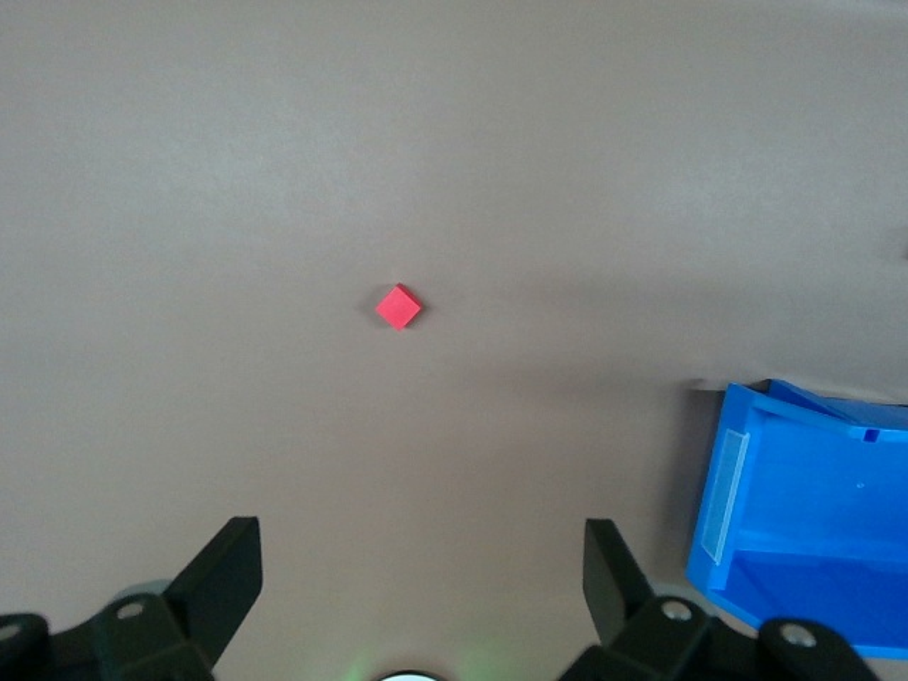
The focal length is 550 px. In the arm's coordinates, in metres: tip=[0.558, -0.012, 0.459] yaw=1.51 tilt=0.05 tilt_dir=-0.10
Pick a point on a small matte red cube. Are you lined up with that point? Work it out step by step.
Small matte red cube: at (399, 308)
Where the gripper would land: (450, 343)
Error right in the picture ≈ -0.053 m
Error up in the picture ≈ 0.043 m
Picture right, in the arm's axes = (cos(yaw), sin(yaw)) = (cos(1.51), sin(1.51)) = (0.061, 0.998)
Picture up, in the arm's axes = (-sin(yaw), cos(yaw)) = (-0.998, 0.061)
Move = error right · picture right + error up · picture up = -0.053 · (0.061, 0.998) + 0.043 · (-0.998, 0.061) = (-0.046, -0.050) m
Target = tip + move = (0.558, -0.012) + (-0.046, -0.050) = (0.512, -0.062) m
Length of the move = √((-0.046)² + (-0.050)²) = 0.068 m
Lined up (within 0.02 m)? 0.068 ≥ 0.02, so no
